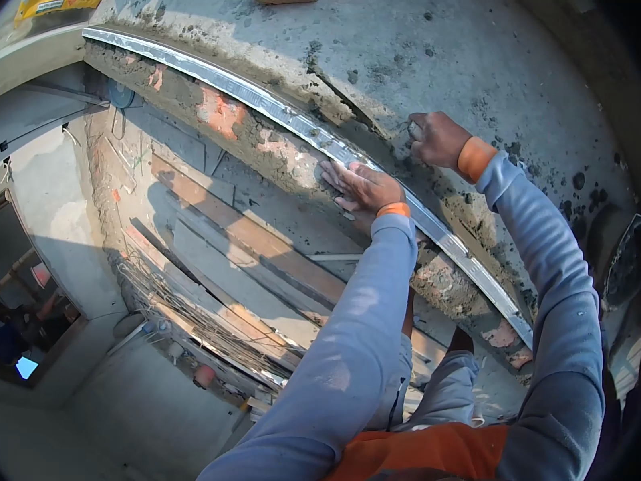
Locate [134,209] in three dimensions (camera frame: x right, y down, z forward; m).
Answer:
(-1.550, -0.261, 1.622)

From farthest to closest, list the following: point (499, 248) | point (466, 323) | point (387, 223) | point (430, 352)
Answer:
point (430, 352) > point (466, 323) > point (499, 248) > point (387, 223)

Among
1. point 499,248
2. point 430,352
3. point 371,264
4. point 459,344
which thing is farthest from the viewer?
point 430,352

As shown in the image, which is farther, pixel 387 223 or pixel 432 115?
pixel 387 223

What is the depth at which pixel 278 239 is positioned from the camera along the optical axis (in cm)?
113.4

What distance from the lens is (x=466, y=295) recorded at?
0.48 metres

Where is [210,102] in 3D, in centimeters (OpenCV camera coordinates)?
(-23.5, -30.3, 43.8)

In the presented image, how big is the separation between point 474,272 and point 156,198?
171.5 cm

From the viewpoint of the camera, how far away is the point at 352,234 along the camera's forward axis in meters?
0.51

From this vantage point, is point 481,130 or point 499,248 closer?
point 481,130

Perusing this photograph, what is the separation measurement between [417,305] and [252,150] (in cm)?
101.8

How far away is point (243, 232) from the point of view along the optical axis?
117.1 cm

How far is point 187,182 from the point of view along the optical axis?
1099mm

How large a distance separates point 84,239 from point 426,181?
2.73m

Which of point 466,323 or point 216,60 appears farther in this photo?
point 466,323

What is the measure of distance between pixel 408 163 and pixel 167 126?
1115 mm

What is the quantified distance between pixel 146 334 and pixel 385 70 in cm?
521.0

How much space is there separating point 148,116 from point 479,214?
1468 mm

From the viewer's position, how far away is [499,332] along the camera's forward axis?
50.4cm

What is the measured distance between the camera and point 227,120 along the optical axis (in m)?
0.45

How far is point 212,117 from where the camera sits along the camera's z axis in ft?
1.49

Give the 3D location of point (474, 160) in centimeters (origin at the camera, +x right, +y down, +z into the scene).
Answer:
(19.7, -10.1, 25.6)

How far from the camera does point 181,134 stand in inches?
37.26
